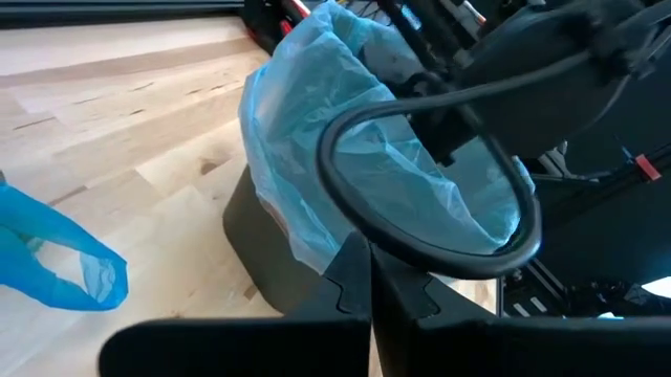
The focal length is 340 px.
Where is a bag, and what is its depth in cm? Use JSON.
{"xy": [28, 220], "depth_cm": 19.0}
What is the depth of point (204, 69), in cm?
49.0
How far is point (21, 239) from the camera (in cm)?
19.2
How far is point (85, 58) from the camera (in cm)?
37.7
